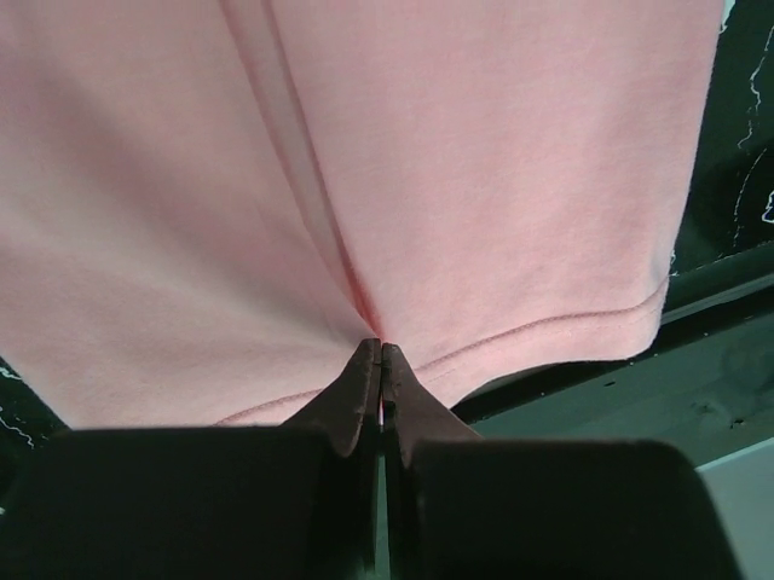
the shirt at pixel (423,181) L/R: Right
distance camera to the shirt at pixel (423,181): 13.7 centimeters
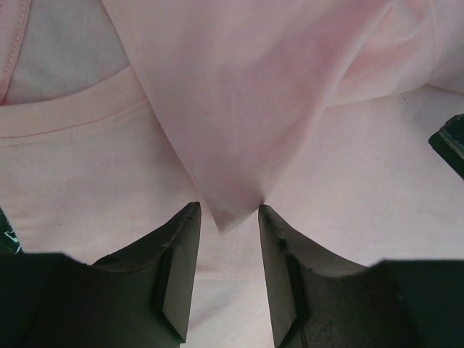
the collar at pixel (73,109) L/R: Left
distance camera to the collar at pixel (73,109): 13.0 centimeters
